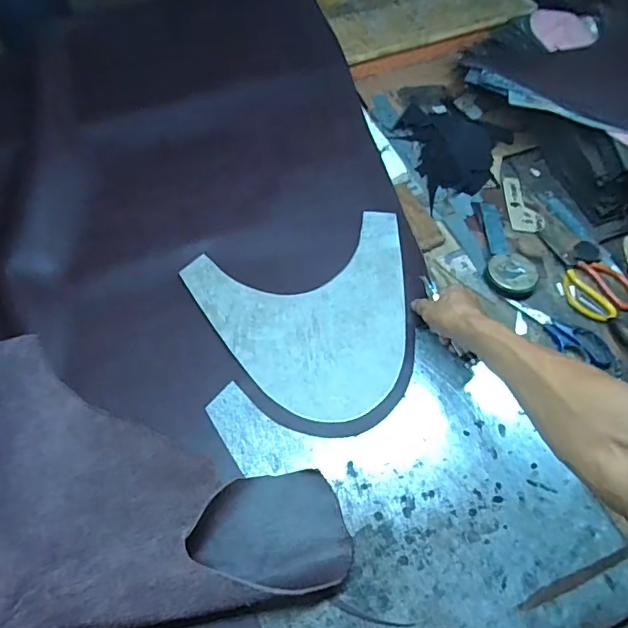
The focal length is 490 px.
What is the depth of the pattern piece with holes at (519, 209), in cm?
85.2
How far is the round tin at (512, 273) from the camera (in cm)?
75.6
